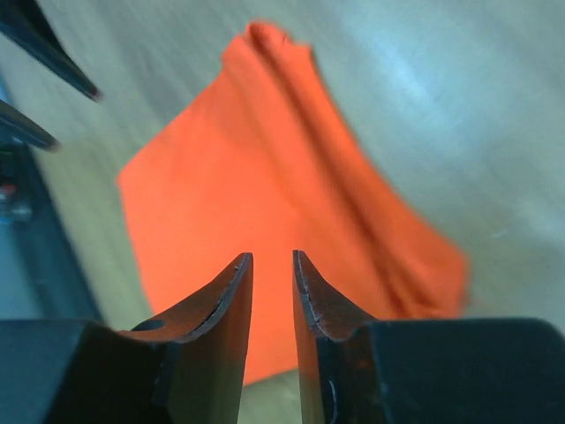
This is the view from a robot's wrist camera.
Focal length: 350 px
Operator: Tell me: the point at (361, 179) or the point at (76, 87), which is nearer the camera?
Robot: The point at (76, 87) is nearer the lens.
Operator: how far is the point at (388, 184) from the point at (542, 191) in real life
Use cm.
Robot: Around 7.8 cm, point to point.
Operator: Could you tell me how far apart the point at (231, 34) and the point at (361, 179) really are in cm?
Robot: Approximately 16.1 cm.
